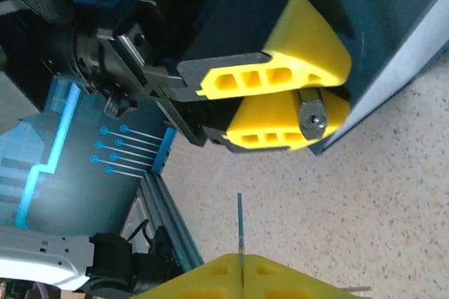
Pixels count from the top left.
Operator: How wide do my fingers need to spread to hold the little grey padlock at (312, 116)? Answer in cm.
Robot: Something like 1.2 centimetres.
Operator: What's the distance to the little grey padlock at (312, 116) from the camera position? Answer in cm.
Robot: 14.5 centimetres.
